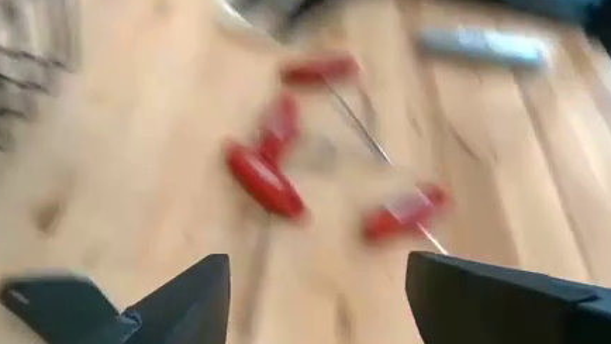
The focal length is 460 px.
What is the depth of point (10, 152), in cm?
31.0
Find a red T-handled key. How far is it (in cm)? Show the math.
Location: (407, 213)
Edges: (397, 198), (413, 231)
Apparent size = sqrt((413 - 397)^2 + (231 - 198)^2) = 37 px
Actual size: about 2.6 cm
Depth = focal length * actual size / apparent size = 460 * 2.6 / 37 = 32.3 cm
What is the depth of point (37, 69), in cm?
37.1
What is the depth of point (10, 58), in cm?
37.4
